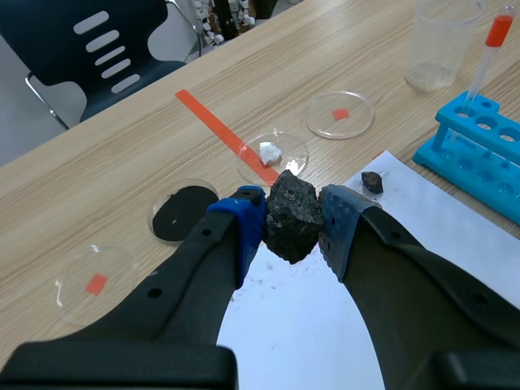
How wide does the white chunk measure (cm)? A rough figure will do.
3 centimetres
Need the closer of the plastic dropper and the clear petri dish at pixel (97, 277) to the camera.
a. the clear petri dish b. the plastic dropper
b
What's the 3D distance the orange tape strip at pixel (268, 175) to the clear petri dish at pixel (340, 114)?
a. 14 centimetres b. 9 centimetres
a
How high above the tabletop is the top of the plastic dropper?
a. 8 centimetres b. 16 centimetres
b
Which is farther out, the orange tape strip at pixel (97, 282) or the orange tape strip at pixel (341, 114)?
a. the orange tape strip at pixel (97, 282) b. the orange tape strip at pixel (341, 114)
b
